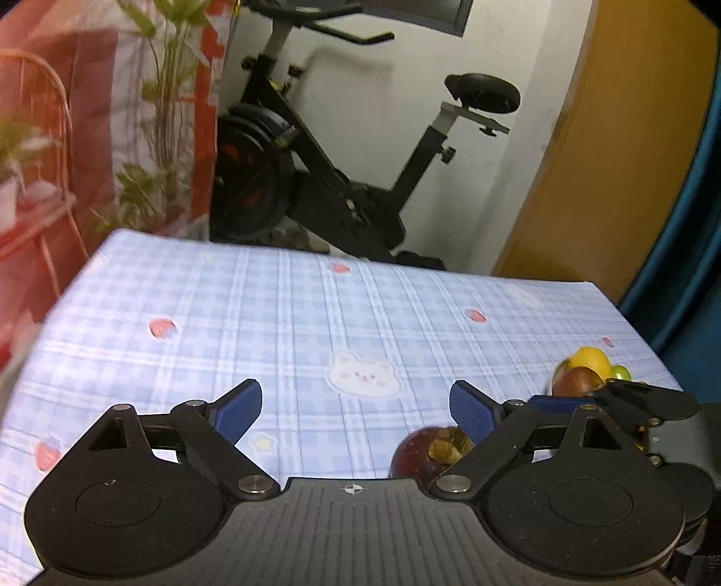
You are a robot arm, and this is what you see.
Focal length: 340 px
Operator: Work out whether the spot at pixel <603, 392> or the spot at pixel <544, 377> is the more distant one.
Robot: The spot at pixel <544, 377>
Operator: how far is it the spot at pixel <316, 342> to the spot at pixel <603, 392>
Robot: Approximately 24.8 cm
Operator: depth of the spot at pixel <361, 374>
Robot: Approximately 29.6 cm
